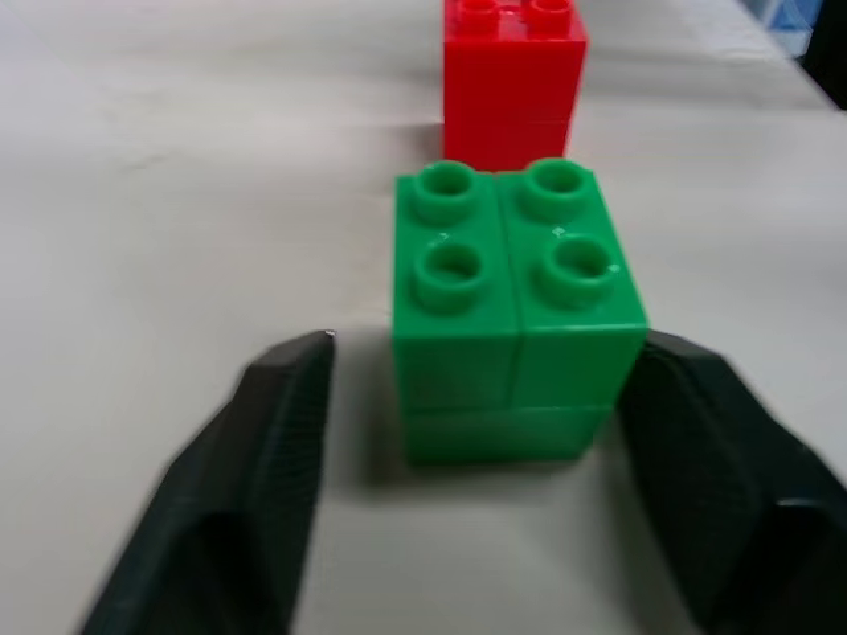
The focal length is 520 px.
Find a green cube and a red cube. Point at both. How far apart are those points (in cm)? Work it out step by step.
Green cube: at (510, 306), depth ≈ 6.8 cm
Red cube: at (512, 74), depth ≈ 11.6 cm
Difference in the image plane ≈ 5.4 cm
Depth difference = 11.6 − 6.8 = 4.8 cm
Straight-line distance = √(difference in the image plane² + depth difference²) = √(5.4² + 4.8²) = 7.2 cm
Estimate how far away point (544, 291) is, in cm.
6.9
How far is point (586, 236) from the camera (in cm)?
7.1
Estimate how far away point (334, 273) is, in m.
0.119
